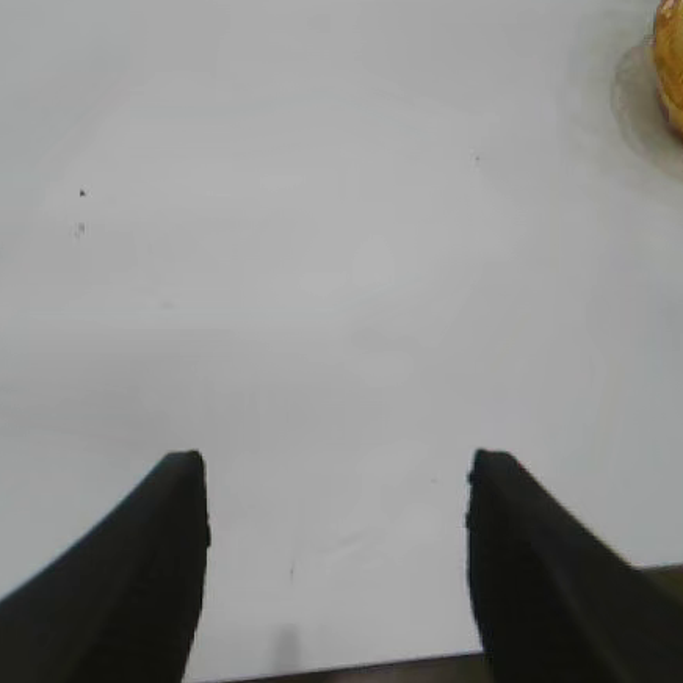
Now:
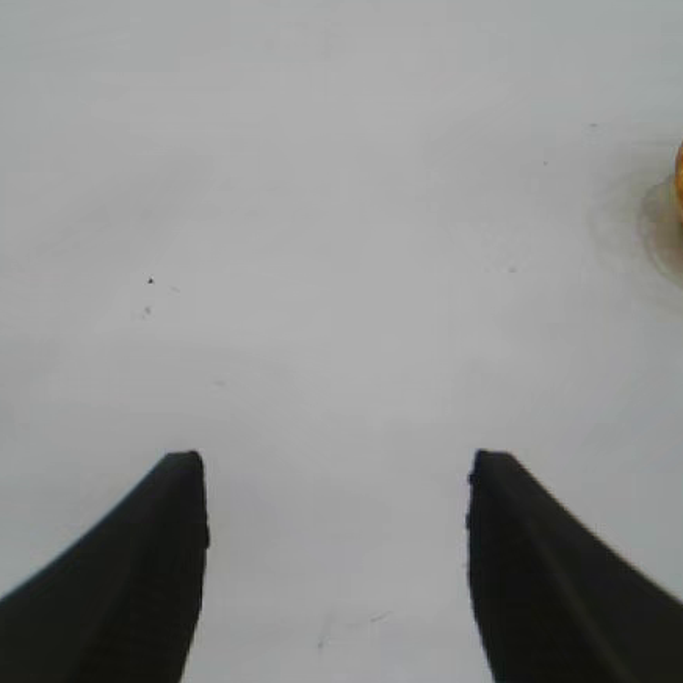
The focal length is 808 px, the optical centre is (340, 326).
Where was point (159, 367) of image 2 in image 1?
[98, 290]
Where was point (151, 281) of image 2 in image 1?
[82, 193]
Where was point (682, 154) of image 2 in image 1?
[661, 13]
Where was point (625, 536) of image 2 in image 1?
[599, 439]
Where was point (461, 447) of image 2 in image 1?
[427, 356]
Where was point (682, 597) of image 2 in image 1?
[656, 497]
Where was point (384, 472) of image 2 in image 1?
[347, 389]
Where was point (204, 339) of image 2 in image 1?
[145, 255]
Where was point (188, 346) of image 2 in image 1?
[129, 265]
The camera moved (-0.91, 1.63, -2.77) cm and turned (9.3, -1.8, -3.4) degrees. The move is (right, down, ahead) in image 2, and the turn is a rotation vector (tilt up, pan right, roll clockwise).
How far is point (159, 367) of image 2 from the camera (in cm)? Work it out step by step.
Same point in image 1: (98, 290)
Lens distortion: small
With the camera's turn undone = (98, 290) rotated by (-9.3, 1.8, 3.4) degrees = (123, 408)
Disparity in y = 408 - 367 = 41 px
Pixels from centre = 408 - 326 = 82 px
Depth = (focal length * move down - pixels from centre * move ahead) / disparity = (808 * 1.63 - 82 * (-2.77)) / 41 = (1317.04 - (-227.14)) / 41 = 1544.18 / 41 = 37.7 cm
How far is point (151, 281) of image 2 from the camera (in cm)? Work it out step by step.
Same point in image 1: (82, 193)
Lens distortion: small
With the camera's turn undone = (82, 193) rotated by (-9.3, 1.8, 3.4) degrees = (118, 312)
Disparity in x = 118 - 151 = -33 px
Pixels from centre = 118 - 340 = -222 px
Depth = (focal length * move right - pixels from centre * move ahead) / disparity = (808 * (-0.91) - (-222) * (-2.77)) / (-33) = (-735.28 - 614.94) / (-33) = -1350.22 / (-33) = 40.9 cm
